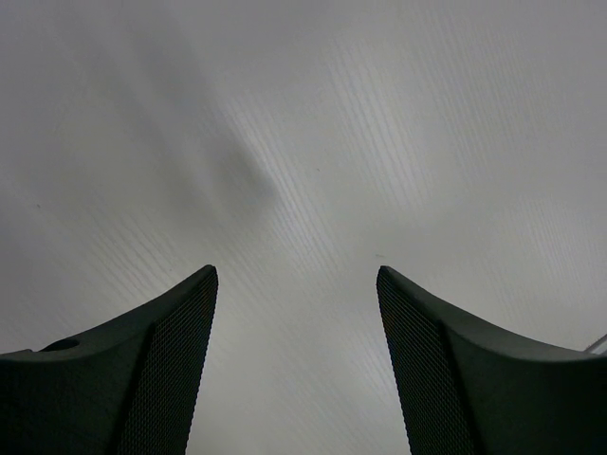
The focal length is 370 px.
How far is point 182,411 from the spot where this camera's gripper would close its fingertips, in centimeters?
6.4

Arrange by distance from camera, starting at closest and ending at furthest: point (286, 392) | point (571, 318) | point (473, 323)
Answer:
point (473, 323) < point (286, 392) < point (571, 318)

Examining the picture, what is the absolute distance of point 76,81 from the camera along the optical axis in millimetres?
180

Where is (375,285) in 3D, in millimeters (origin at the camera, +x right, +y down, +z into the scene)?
(50, 40, 265)

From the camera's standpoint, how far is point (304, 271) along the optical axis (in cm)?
24.5

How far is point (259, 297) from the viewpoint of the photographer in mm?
241

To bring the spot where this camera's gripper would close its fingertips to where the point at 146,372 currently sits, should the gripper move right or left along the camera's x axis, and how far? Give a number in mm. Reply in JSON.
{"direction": "left", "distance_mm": 32}

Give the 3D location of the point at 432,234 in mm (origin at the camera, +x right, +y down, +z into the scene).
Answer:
(92, 4, 267)

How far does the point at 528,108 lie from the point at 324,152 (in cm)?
15.6

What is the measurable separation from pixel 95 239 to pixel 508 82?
27.9cm

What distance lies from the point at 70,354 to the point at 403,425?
0.314 meters

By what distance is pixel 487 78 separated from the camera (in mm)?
245

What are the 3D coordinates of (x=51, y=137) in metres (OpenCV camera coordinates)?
(-0.126, -0.046, 0.183)

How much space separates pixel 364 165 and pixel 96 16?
0.532ft

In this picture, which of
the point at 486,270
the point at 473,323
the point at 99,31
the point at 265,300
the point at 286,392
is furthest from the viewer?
the point at 486,270

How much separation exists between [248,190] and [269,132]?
0.036 metres

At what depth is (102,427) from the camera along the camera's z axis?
65 millimetres

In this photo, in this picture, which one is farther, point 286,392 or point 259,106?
point 286,392

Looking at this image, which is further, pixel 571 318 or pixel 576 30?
pixel 571 318

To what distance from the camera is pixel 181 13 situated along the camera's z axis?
0.607ft

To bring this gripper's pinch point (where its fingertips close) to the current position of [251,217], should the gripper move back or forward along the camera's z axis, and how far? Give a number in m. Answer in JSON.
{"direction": "forward", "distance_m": 0.075}

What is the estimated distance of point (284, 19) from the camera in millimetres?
200

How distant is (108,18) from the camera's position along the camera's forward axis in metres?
0.177

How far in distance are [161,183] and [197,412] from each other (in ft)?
0.515

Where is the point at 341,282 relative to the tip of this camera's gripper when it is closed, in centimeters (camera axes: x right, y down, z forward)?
(2.9, 1.8, 10.6)

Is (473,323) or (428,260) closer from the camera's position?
(473,323)

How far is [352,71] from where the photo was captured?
0.716 ft
